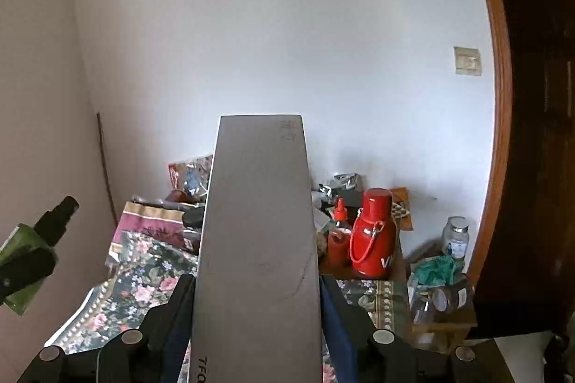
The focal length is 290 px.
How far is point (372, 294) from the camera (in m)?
0.561
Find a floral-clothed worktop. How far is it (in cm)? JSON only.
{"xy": [132, 299], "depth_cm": 65.1}
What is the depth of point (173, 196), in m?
0.997
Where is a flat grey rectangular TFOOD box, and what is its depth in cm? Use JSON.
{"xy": [257, 267], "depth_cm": 11.2}
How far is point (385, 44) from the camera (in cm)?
65.9
